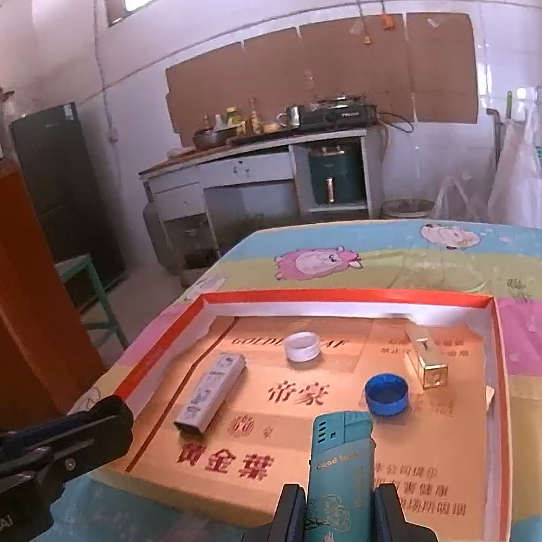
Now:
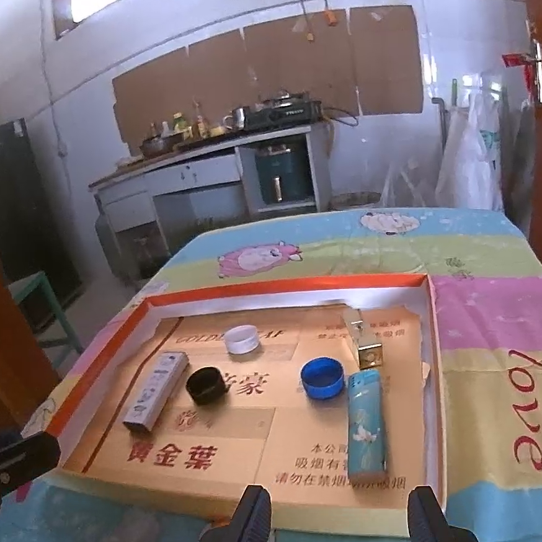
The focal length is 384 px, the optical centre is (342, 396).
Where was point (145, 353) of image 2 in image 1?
[199, 351]
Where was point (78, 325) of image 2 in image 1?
[120, 310]
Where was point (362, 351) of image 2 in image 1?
[428, 371]
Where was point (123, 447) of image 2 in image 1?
[172, 448]
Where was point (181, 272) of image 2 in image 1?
[237, 269]
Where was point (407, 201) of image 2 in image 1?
[461, 213]
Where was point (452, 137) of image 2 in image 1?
[506, 151]
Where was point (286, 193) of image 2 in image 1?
[339, 194]
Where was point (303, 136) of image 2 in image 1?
[358, 139]
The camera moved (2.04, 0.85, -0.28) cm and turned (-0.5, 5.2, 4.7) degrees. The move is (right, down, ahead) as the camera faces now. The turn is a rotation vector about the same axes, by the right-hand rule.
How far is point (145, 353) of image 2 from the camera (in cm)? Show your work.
Same point in image 1: (199, 351)
Lens distortion: too large to triangulate
Estimated depth ~ 34.3 cm
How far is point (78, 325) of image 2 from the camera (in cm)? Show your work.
Same point in image 1: (120, 310)
Lens distortion: too large to triangulate
Estimated depth ~ 192.1 cm
